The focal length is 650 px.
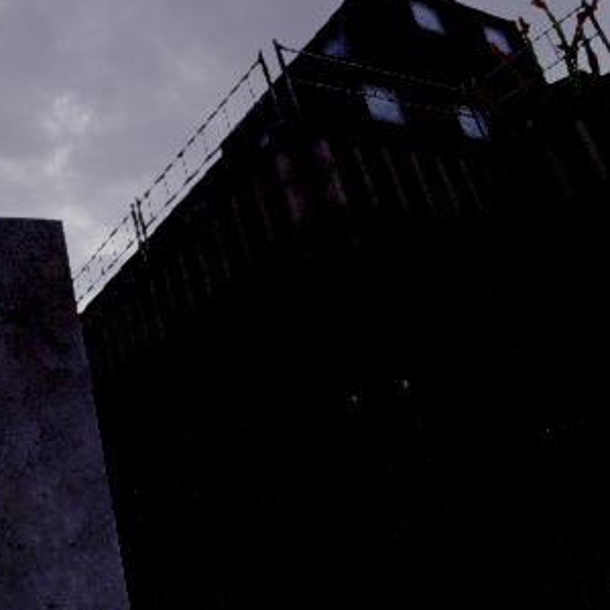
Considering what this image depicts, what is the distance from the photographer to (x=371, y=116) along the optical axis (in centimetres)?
1085

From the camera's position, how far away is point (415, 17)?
13.3 meters

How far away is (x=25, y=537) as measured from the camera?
138cm

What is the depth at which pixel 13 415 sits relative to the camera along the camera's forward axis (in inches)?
57.3

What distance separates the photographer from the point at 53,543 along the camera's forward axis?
141cm

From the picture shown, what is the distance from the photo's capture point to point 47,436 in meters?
1.49

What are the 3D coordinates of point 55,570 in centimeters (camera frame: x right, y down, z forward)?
(-55, 58, 139)

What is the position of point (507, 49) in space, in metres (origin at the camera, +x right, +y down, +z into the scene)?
(4.51, -5.87, 15.32)

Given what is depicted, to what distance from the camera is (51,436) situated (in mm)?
1493

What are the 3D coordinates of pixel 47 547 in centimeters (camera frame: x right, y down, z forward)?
(-57, 53, 140)

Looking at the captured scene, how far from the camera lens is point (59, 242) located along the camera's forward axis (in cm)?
170

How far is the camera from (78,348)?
1617 millimetres
